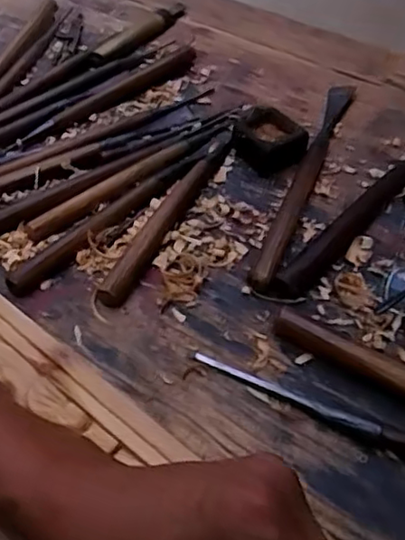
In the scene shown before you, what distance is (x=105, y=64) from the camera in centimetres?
63.0

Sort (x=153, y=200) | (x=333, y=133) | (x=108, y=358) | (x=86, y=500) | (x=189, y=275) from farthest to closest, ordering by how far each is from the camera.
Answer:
1. (x=333, y=133)
2. (x=153, y=200)
3. (x=189, y=275)
4. (x=108, y=358)
5. (x=86, y=500)

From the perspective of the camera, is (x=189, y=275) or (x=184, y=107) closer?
(x=189, y=275)

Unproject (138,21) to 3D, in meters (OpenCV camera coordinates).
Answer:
(-0.071, -0.280, 0.692)

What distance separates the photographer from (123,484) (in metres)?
0.270

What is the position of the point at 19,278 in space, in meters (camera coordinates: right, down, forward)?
(-0.128, 0.006, 0.439)

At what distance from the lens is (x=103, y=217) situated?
48.6 cm

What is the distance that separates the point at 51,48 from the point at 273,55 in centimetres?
23.5

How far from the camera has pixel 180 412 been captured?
15.65 inches

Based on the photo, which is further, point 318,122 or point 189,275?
point 318,122

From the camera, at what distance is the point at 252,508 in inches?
9.43

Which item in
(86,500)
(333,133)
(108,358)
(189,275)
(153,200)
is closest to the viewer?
(86,500)

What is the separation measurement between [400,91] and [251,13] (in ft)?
0.655

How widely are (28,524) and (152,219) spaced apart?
0.872 ft

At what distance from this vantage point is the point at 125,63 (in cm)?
63.0

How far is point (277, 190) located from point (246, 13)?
0.294m

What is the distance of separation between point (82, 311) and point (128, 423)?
0.347ft

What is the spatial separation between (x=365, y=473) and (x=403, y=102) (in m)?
0.368

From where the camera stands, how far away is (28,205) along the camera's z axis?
1.598 feet

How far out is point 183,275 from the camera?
0.458 meters

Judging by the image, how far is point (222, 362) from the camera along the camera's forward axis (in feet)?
1.364

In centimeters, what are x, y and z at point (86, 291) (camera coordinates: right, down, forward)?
(-8.2, 1.5, 44.9)
